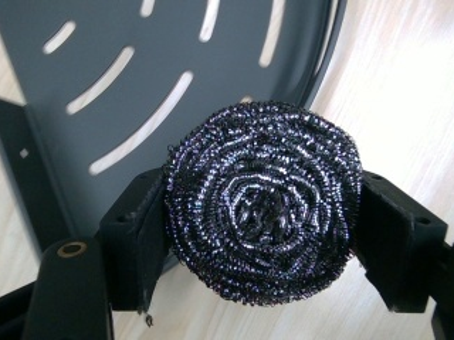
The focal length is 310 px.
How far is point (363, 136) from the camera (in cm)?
18.9
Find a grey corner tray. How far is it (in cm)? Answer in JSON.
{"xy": [138, 40], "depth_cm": 19.3}
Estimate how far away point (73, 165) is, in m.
0.193
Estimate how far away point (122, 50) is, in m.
0.193
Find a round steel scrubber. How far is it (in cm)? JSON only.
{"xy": [264, 166], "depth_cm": 8.2}
